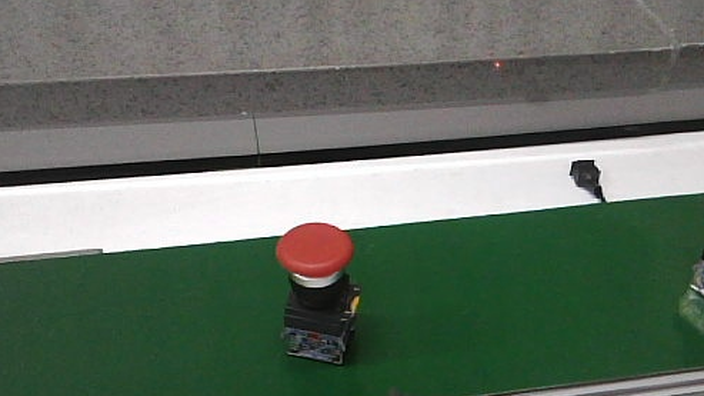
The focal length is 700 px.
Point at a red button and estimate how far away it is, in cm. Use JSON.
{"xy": [314, 249], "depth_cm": 34.6}
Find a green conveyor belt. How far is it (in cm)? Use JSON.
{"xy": [143, 346], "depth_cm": 39.6}
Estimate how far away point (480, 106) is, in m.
0.634
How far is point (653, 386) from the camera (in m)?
0.391
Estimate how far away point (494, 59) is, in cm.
59.0
